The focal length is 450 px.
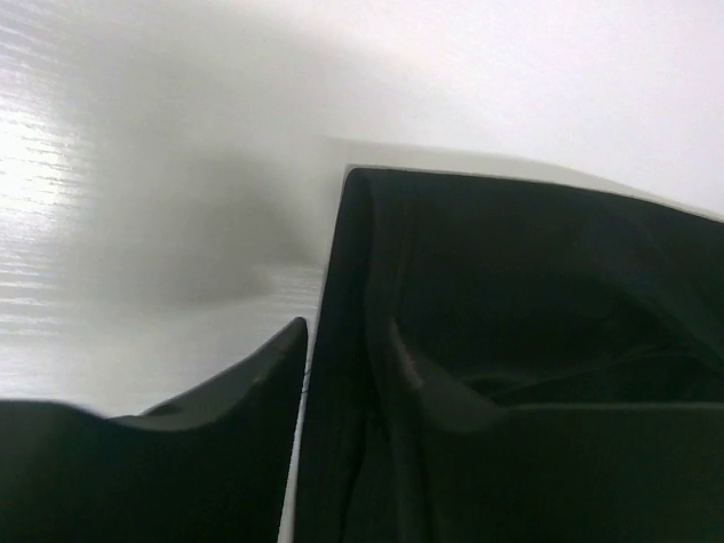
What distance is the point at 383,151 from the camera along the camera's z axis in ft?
0.553

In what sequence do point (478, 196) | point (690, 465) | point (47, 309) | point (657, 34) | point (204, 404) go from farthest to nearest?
point (657, 34) → point (478, 196) → point (47, 309) → point (204, 404) → point (690, 465)

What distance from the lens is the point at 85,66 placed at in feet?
0.397

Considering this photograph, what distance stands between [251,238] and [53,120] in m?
0.064

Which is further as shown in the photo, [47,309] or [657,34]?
[657,34]

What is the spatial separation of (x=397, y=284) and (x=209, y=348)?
0.074 metres

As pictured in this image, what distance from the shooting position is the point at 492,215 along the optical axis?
0.192 m

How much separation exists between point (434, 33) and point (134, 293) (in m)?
0.139

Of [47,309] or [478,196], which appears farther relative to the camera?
[478,196]

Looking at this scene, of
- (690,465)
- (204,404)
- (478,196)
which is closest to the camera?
(690,465)

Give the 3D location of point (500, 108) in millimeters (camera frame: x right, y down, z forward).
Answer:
(58, -69, 188)

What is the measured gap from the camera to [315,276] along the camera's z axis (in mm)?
169

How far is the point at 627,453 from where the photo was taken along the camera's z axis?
0.031m

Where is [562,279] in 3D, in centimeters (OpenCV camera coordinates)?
(9.8, 0.4, 21.8)

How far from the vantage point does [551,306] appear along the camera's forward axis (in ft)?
0.724

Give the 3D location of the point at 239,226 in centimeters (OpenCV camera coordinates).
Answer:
(-4.1, -1.5, 15.1)

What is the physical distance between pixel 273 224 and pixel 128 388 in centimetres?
7.3

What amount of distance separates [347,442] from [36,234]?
0.444 feet

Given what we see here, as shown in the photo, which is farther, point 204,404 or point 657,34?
point 657,34

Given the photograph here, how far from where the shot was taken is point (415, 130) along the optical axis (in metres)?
0.173

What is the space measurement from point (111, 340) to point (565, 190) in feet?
0.649

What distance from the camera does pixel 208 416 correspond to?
70 millimetres

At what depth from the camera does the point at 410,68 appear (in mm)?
165
